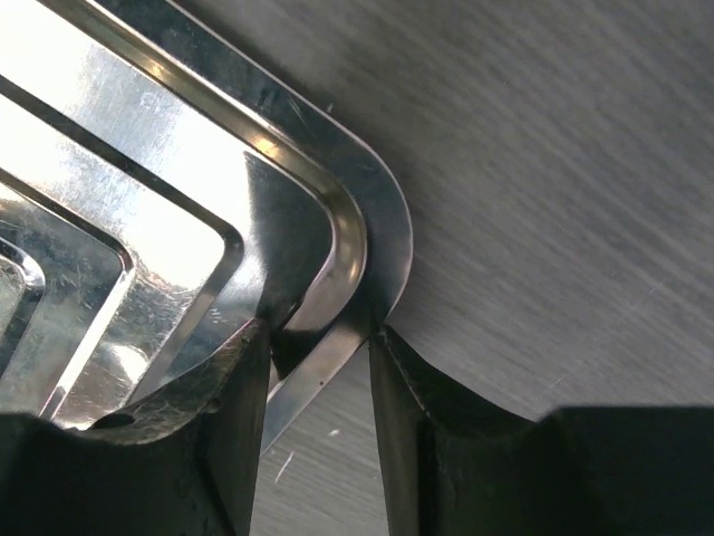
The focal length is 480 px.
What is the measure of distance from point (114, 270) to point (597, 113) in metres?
0.138

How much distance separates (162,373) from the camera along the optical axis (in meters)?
0.152

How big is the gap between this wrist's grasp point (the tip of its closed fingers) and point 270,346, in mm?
16

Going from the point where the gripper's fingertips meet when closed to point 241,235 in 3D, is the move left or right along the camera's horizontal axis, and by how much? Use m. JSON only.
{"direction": "left", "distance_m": 0.021}

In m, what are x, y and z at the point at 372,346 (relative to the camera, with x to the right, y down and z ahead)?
(0.004, 0.022, 0.138)

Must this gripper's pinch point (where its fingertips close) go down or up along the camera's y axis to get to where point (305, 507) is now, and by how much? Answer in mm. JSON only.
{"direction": "down", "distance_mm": 72}

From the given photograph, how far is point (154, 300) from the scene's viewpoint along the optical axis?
14.2cm

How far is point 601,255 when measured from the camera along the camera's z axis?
0.464 ft

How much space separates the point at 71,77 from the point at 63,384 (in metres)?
0.097

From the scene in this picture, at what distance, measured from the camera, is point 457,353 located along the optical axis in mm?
154

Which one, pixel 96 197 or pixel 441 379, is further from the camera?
pixel 96 197

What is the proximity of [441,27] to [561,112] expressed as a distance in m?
0.037

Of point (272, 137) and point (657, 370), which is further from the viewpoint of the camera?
point (657, 370)

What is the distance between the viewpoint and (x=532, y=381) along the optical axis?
160mm

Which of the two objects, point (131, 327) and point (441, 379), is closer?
point (441, 379)

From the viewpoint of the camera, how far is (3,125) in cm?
12.0

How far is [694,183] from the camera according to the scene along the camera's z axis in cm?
13.4

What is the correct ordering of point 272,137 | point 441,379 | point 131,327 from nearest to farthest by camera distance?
point 441,379, point 272,137, point 131,327

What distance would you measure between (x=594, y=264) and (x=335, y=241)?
7.5 centimetres

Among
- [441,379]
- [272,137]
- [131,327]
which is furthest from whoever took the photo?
[131,327]

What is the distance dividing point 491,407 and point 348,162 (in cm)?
7.2

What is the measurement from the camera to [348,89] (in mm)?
120

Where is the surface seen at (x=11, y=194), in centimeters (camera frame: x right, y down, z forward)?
(-9.6, -2.0, 12.7)

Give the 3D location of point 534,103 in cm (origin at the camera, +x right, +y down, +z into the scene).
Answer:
(4.4, -4.1, 12.3)

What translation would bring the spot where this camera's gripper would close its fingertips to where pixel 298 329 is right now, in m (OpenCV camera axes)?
(-0.006, -0.001, -0.002)

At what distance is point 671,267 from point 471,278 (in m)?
0.057

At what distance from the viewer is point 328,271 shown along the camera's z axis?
0.458 ft
